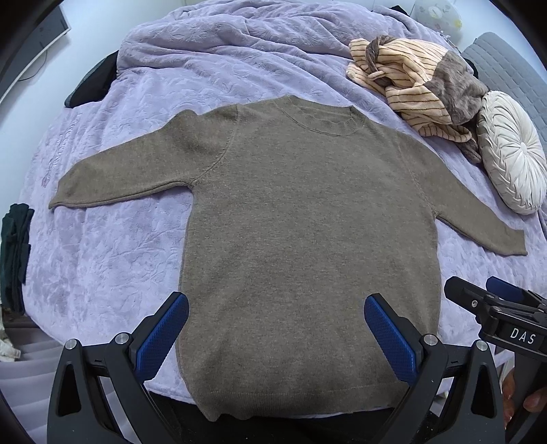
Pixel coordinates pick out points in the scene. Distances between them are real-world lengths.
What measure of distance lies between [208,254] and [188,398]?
8.30 inches

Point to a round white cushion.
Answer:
(512, 153)

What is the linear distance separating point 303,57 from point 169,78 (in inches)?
11.73

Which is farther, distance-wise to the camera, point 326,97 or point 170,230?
point 326,97

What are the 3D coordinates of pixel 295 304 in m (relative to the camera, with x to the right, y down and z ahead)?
(0.024, 0.084, 0.229)

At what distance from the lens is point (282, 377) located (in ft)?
0.639

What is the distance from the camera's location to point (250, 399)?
0.186 meters

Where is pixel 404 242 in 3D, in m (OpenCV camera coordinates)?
(0.187, 0.018, 0.262)

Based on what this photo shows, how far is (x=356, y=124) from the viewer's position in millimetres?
310

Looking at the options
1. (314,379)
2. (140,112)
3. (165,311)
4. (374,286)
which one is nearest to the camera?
(165,311)

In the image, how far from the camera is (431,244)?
0.266 metres

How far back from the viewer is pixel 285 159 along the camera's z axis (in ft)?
0.914

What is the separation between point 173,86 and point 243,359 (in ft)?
1.606

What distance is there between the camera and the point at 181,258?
10.16 inches

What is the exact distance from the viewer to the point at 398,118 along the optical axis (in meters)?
0.333

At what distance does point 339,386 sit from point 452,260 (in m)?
0.277

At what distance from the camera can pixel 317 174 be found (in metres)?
0.277

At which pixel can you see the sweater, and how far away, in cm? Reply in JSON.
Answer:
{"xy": [307, 232], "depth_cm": 25.8}

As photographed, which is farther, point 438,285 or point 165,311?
point 438,285

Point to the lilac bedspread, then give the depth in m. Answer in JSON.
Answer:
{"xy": [103, 260], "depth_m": 0.241}
